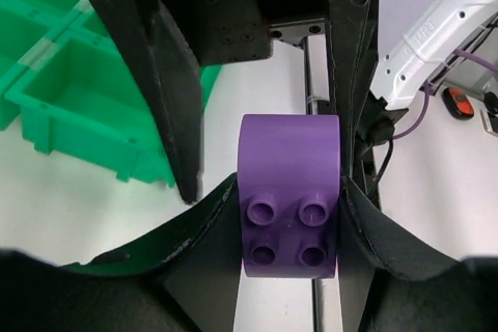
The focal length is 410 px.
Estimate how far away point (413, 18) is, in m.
0.821
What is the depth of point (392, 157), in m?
0.733
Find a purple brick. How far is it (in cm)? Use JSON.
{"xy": [289, 186], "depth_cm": 12.5}
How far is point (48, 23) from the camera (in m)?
0.456
